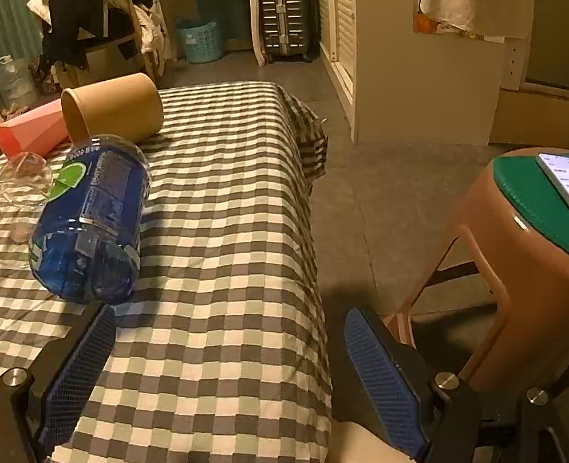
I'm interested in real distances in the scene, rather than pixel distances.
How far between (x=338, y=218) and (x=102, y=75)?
6.715ft

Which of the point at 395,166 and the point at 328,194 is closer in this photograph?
the point at 328,194

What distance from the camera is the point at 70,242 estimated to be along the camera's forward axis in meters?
0.160

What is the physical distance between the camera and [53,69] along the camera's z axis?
158.6 cm

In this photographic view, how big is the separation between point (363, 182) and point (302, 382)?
1033 millimetres

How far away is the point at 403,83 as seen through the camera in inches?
44.73

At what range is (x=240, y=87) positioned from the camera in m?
0.457

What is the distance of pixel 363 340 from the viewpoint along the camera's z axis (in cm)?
10.4

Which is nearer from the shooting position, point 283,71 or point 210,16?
point 283,71

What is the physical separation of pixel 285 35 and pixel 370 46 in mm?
1180

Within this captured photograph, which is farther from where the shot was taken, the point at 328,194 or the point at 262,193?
the point at 328,194

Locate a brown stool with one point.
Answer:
(564, 263)

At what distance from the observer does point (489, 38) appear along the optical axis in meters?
0.991

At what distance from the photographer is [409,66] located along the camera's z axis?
108.9cm

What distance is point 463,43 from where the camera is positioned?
3.330 feet

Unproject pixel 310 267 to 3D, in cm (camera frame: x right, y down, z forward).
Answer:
(1.9, 2.6, 25.3)

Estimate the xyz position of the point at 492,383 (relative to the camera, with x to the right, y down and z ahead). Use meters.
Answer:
(0.274, 0.194, 0.366)

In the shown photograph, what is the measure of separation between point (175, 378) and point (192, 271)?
0.237 feet
